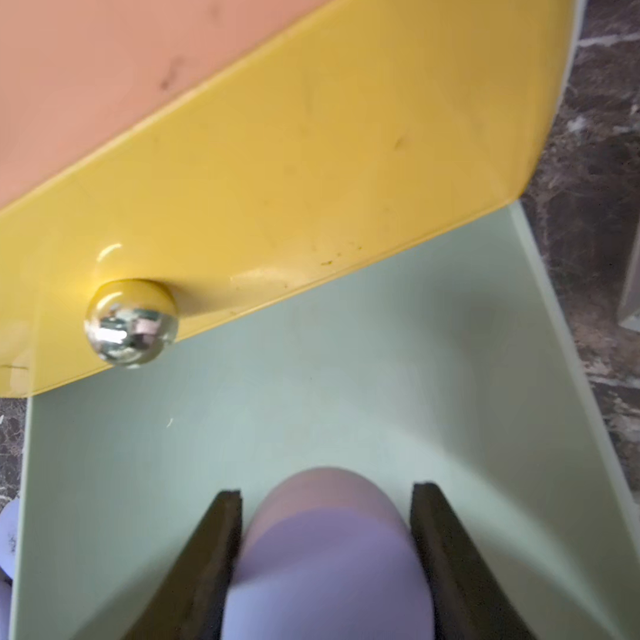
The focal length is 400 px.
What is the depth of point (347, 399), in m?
0.20
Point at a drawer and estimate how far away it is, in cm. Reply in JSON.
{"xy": [408, 374], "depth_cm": 19.3}
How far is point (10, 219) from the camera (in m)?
0.07
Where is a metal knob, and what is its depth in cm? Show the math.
Position in the image: (130, 315)
Edge pixels: (131, 279), (131, 367)
Size in pixels = 367 - 279 = 88 px
True size ≈ 2.1 cm
Distance = focal length * true size / size in pixels = 400 * 2.1 / 88 = 9.5 cm
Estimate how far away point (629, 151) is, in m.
0.20
